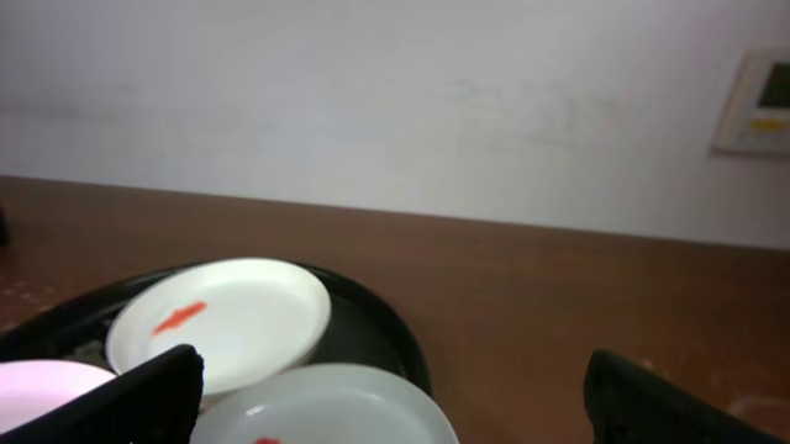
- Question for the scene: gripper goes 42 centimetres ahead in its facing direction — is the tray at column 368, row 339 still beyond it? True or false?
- False
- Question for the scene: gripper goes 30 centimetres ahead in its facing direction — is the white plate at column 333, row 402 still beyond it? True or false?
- False
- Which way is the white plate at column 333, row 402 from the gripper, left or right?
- Left
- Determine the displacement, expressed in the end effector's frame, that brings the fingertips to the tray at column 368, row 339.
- Left by 2.3 centimetres, down by 18.4 centimetres, forward by 22.1 centimetres
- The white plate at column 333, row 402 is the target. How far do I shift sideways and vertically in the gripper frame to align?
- Left by 4.3 centimetres, down by 17.1 centimetres
